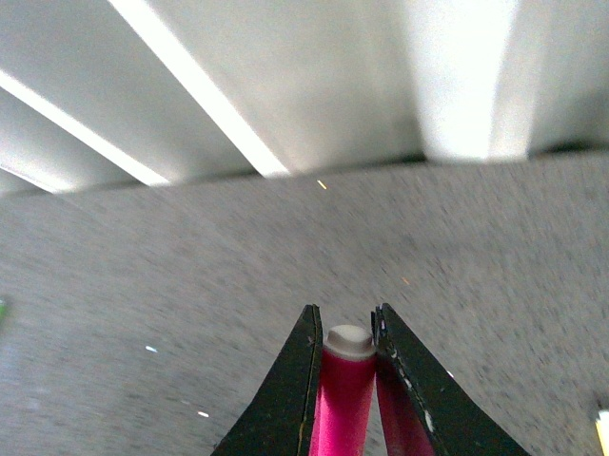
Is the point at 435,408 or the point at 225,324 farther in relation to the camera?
the point at 225,324

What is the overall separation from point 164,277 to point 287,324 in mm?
156

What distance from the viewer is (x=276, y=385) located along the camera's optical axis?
6.9cm

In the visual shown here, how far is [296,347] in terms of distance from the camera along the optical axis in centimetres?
8.0

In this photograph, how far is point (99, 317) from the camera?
401 millimetres

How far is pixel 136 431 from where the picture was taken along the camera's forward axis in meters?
0.317

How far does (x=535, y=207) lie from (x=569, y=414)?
5.36 inches

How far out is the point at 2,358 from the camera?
1.432 feet

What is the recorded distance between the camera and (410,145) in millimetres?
334

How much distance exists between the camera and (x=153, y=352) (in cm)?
35.0

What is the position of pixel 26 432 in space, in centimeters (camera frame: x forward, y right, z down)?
(36.8, -27.3, 19.7)

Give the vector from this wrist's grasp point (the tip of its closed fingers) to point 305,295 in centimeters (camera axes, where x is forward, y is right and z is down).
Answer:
(21.3, -0.7, 3.0)

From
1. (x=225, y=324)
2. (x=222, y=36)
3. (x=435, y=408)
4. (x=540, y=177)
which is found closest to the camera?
(x=435, y=408)

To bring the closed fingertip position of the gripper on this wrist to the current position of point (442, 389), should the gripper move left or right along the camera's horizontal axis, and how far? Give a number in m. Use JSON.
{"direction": "right", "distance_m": 0.017}

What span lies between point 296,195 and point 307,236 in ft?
0.160

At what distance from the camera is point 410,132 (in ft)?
1.054

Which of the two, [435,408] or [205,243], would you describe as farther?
[205,243]

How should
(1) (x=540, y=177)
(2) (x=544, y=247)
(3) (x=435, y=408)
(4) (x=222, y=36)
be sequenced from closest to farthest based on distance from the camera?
(3) (x=435, y=408) → (4) (x=222, y=36) → (2) (x=544, y=247) → (1) (x=540, y=177)

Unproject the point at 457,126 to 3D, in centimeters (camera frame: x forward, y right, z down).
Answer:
(27.4, 11.1, -7.7)

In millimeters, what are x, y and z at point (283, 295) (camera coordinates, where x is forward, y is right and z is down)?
(322, -19, 54)

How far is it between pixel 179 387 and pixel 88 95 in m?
0.245

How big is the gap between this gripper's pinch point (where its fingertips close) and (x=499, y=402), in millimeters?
186

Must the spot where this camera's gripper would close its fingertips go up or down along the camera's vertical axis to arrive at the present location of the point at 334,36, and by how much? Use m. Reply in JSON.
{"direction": "up", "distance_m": 0.146}

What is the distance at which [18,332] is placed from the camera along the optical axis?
44.7cm

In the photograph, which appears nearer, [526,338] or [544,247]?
[526,338]

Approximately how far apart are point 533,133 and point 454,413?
258 mm

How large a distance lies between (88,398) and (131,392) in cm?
5.5
